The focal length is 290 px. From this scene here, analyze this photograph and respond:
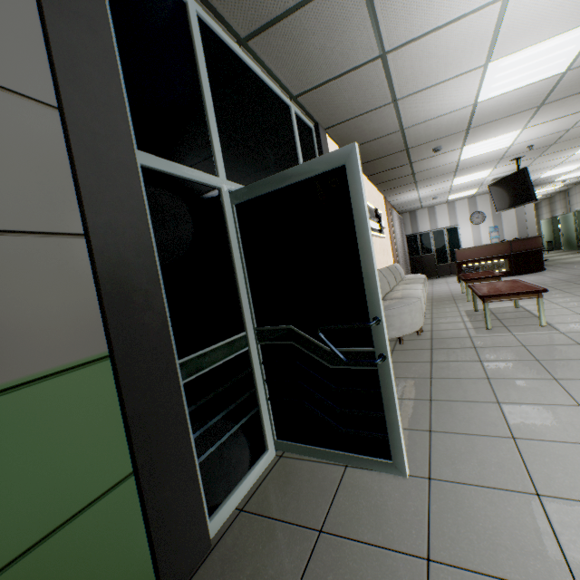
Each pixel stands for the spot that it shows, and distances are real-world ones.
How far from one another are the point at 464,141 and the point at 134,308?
674 centimetres

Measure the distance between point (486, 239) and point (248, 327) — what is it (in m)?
14.0

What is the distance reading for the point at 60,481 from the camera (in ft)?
3.27

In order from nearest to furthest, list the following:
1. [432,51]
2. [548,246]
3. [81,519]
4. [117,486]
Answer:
1. [81,519]
2. [117,486]
3. [432,51]
4. [548,246]

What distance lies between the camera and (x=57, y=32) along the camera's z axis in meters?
1.15

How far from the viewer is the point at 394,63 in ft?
9.91

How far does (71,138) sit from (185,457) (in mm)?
1491

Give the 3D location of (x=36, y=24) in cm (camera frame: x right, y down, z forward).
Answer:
(-97, -102, 111)

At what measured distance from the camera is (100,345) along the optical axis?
117cm

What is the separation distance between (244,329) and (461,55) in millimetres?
3644

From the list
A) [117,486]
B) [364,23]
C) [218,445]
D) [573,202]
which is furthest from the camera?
[573,202]

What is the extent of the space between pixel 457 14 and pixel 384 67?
2.34 ft

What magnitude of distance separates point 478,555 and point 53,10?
9.32ft

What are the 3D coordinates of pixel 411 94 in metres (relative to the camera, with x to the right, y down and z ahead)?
(1.55, -2.48, 3.69)

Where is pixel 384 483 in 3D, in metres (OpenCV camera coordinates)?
(0.56, 1.15, 1.72)

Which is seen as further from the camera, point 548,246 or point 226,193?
point 548,246

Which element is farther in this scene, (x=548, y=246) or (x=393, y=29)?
(x=548, y=246)

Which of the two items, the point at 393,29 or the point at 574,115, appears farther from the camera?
the point at 574,115

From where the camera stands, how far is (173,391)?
1415mm

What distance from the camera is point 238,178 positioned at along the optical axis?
2.26m

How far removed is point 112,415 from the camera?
1176mm

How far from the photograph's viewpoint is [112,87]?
1.33m

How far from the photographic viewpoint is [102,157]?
1.25 m
